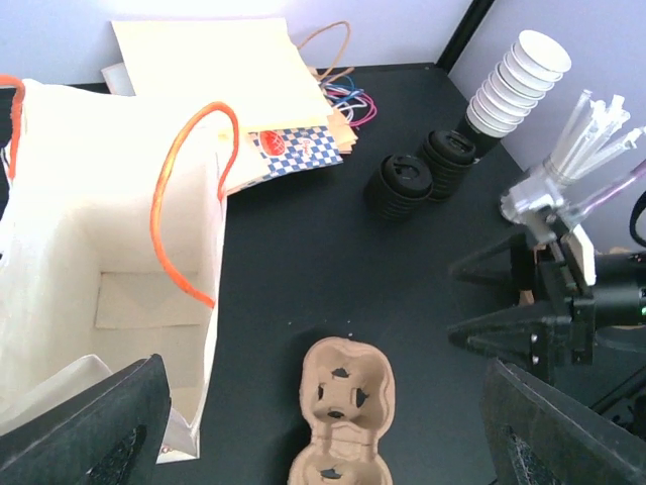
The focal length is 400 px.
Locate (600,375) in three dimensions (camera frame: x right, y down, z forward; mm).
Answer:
(412, 195, 585)

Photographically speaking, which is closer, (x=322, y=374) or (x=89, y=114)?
(x=89, y=114)

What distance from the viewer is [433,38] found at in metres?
0.873

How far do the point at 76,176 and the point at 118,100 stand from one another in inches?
3.38

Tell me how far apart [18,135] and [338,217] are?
1.436 ft

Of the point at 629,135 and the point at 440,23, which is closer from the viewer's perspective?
the point at 629,135

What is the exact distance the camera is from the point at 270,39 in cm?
63.1

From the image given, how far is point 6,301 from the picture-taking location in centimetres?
20.1

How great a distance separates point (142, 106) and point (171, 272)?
0.520 feet

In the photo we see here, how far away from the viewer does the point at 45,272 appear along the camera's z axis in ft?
0.879

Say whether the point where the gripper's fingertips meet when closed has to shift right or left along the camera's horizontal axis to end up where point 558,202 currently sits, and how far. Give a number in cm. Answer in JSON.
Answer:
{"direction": "right", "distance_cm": 16.0}

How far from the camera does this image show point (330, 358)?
1.510 ft

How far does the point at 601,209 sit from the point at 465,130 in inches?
11.97

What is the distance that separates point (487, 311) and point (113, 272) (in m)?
0.508

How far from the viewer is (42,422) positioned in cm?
6.2

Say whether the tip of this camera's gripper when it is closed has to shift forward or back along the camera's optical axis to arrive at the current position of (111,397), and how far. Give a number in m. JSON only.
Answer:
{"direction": "back", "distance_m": 0.024}

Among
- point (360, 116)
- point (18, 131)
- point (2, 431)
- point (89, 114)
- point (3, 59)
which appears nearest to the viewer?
point (2, 431)

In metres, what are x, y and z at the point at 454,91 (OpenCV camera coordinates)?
(0.285, -0.337, 0.864)

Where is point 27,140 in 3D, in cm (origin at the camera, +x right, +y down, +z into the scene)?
(-16.7, -5.8, 22.0)

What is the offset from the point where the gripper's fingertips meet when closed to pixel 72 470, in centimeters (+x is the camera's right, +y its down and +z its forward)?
(-4.0, 0.2, -3.4)

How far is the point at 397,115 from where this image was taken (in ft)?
2.499

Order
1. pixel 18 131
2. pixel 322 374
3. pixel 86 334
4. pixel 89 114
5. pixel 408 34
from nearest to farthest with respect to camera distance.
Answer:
pixel 18 131, pixel 89 114, pixel 86 334, pixel 322 374, pixel 408 34

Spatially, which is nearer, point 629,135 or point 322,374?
point 322,374

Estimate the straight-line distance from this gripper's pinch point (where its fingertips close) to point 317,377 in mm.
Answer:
352

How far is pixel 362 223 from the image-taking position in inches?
23.83

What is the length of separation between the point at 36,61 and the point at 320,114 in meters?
0.406

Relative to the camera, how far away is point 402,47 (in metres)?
0.854
